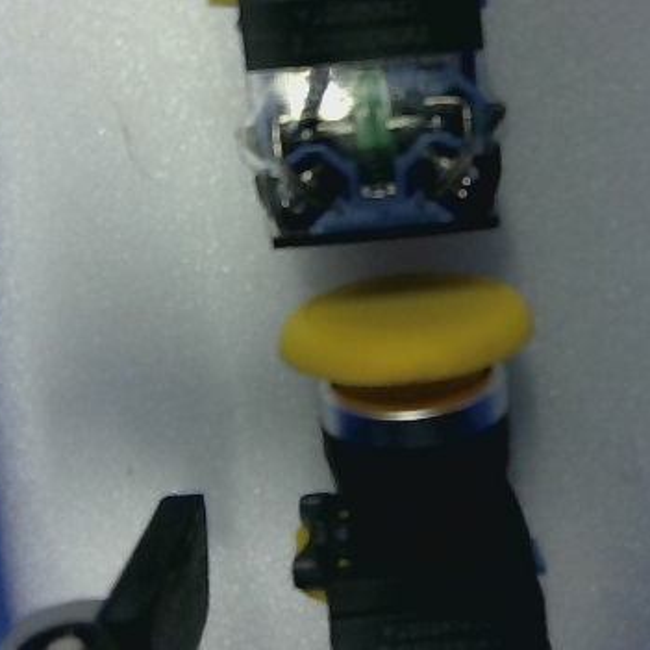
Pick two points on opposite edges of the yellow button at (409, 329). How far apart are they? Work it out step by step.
Real span ≈ 3.8 cm
Edges: (283, 343), (529, 316)
Span in the image = √((529 - 283)² + (343 - 316)²) = 247 px
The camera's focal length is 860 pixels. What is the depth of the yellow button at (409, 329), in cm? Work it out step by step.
Depth = focal length · real span / span in the image = 860 · 3.8 / 247 = 13.2 cm
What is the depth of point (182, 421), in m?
0.154
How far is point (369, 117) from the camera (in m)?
0.119
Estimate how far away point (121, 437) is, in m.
0.154
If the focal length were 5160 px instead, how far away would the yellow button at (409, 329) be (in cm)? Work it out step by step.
Depth = focal length · real span / span in the image = 5160 · 3.8 / 247 = 79.4 cm
